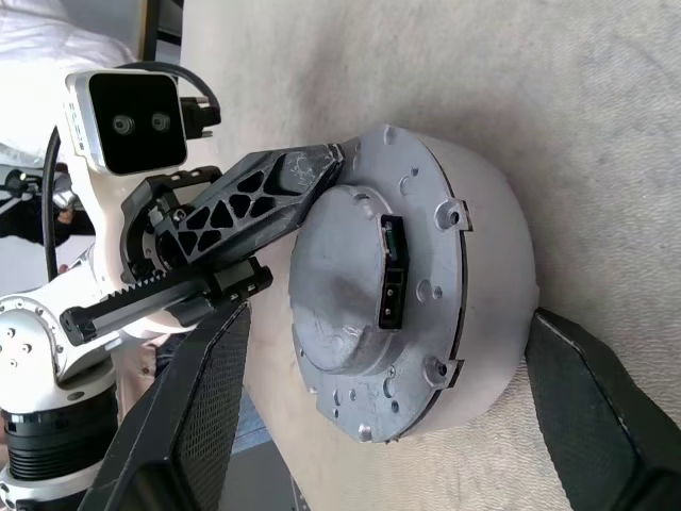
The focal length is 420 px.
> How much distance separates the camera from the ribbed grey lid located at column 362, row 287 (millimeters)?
About 105 mm.
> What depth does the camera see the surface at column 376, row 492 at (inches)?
The surface at column 376, row 492 sits about 6.6 in away.
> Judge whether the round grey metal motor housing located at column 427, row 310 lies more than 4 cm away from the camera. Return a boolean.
true
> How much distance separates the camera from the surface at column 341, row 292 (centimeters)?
Approximately 11.4 cm.
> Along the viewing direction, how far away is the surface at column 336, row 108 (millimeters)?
The camera is 202 mm from the surface at column 336, row 108.
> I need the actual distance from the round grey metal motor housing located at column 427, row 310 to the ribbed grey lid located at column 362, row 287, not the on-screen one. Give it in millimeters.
I get 18 mm.
